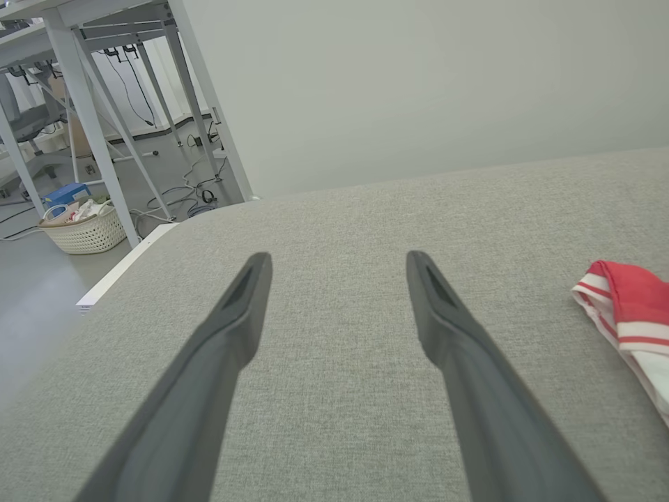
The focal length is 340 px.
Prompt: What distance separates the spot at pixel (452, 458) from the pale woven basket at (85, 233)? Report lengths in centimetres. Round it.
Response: roughly 149 cm

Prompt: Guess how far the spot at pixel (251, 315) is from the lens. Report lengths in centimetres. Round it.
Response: That's 8 cm.

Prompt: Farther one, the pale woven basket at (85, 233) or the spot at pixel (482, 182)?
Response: The pale woven basket at (85, 233) is further away.

